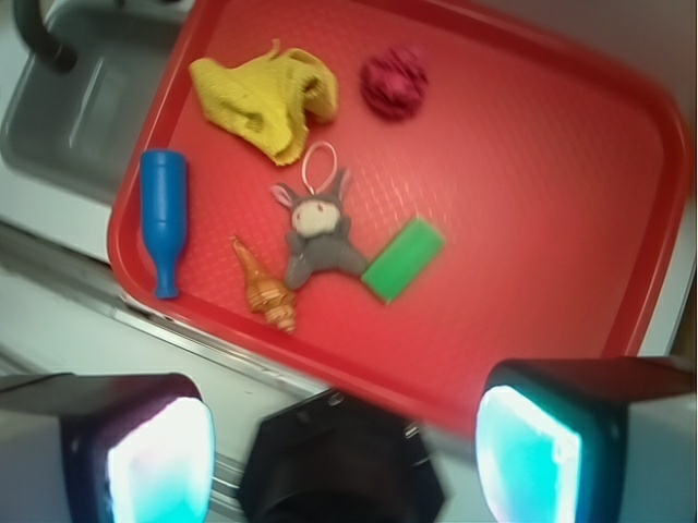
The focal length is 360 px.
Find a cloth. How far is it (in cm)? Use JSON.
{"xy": [264, 98], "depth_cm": 26.1}
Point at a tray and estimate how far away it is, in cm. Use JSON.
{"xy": [567, 251], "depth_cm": 26.5}
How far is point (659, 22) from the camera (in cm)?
25.5
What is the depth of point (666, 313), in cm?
26.3
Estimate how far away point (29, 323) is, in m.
0.30
